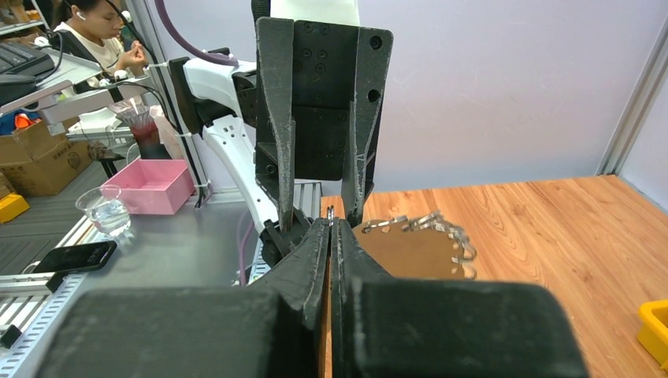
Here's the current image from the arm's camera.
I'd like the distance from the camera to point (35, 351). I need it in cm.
~54.3 cm

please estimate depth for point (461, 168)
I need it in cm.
~84.7 cm

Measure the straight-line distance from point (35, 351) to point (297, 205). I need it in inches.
~20.7 in

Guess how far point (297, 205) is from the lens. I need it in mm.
~804 mm

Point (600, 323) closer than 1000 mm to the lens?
yep

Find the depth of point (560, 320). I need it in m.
~0.032 m

